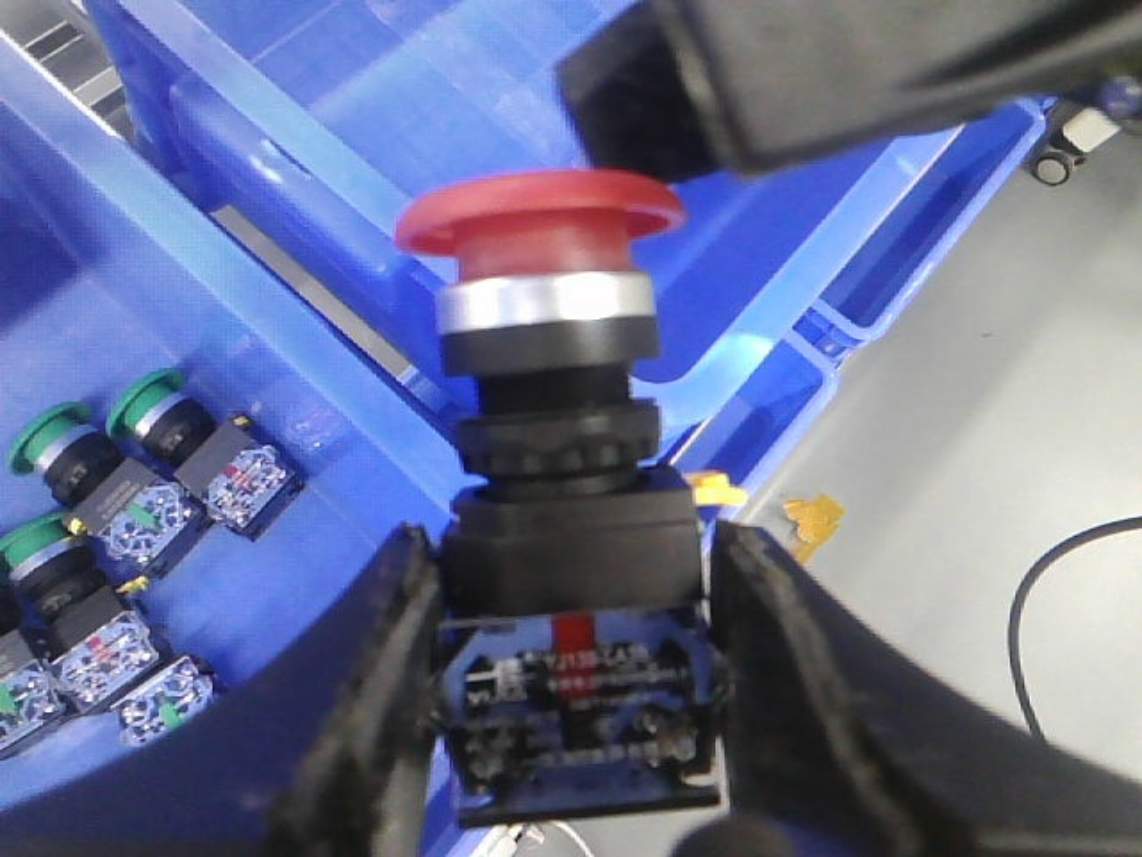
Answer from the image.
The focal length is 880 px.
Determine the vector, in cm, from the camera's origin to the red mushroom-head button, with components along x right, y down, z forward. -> [-0.4, -2.1, 10.2]
